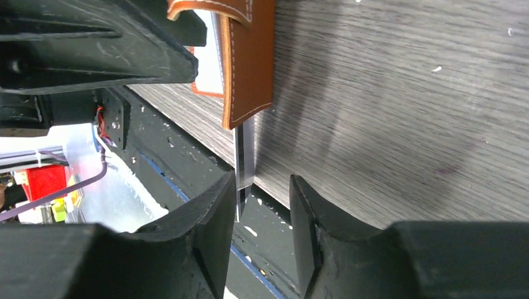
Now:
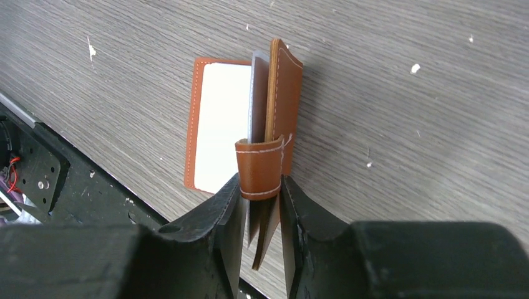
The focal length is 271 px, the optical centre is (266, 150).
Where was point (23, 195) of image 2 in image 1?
[110, 138]
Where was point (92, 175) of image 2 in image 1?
[142, 109]
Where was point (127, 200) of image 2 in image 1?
[165, 124]
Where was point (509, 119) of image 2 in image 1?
out of view
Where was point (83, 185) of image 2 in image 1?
[139, 121]
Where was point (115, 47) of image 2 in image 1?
out of view
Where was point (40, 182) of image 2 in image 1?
[113, 123]
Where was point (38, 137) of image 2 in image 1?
[111, 88]
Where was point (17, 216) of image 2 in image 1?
[112, 159]
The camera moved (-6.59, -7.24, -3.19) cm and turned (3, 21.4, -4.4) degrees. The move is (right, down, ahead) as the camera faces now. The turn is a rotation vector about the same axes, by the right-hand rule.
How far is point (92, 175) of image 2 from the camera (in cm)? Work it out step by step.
Same point in image 1: (142, 109)
Lens distortion: small
Without the rotation = (142, 109) rotated by (-3, -21.4, 4.4) degrees = (-8, 97)
Shift in x = -8 - 92 = -100 px
Pixels from centre = -8 - 266 = -274 px
Depth = (focal length × move right - pixels from centre × move ahead) / shift = (271 × (-6.59) - (-274) × (-3.19)) / (-100) = (-1785.89 - 874.06) / (-100) = -2659.95 / (-100) = 26.6 cm
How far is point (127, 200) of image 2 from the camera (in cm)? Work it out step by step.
Same point in image 1: (165, 124)
Lens distortion: small
Without the rotation = (165, 124) rotated by (-3, -21.4, 4.4) degrees = (27, 120)
Shift in x = 27 - 127 = -100 px
Pixels from centre = 27 - 266 = -239 px
Depth = (focal length × move right - pixels from centre × move ahead) / shift = (271 × (-6.59) - (-239) × (-3.19)) / (-100) = (-1785.89 - 762.41) / (-100) = -2548.3 / (-100) = 25.5 cm
